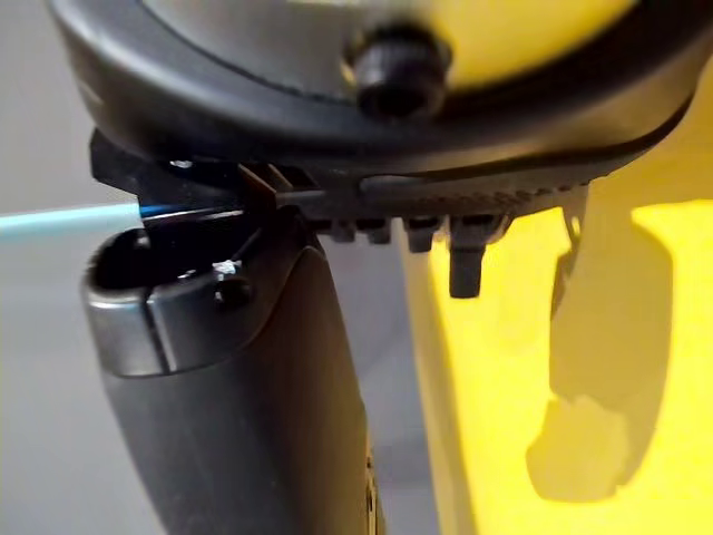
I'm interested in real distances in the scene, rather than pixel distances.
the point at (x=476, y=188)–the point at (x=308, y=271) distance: 39 mm
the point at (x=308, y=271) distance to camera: 74 mm
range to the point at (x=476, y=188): 68 mm
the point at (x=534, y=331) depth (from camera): 145 mm
